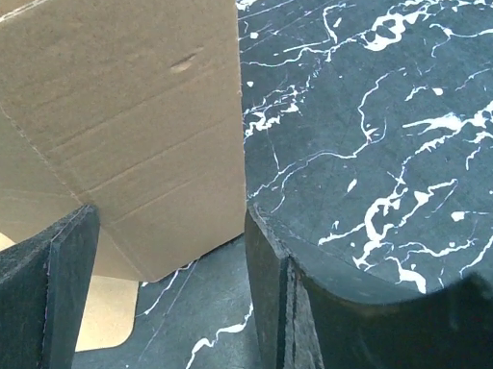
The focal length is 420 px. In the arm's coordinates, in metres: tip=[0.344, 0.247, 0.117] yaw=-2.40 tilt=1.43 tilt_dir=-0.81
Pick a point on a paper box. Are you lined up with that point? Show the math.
Paper box: at (38, 119)
Going straight down, the gripper lands at: (200, 290)
Error right in the picture ≈ -0.029 m
Error up in the picture ≈ 0.010 m
Picture right, in the arm's axes = (cos(yaw), sin(yaw)) = (cos(-2.40), sin(-2.40)) = (-0.737, -0.675)
Picture up, in the arm's axes = (-sin(yaw), cos(yaw)) = (0.675, -0.737)
Move = error right × picture right + error up × picture up = -0.029 × (-0.737, -0.675) + 0.010 × (0.675, -0.737) = (0.028, 0.012) m
New position = tip + move = (0.344, 0.247) + (0.028, 0.012) = (0.372, 0.259) m
Length of the move = √(0.028² + 0.012²) = 0.030 m
Lined up (within 0.02 m)? 0.030 ≥ 0.02, so no
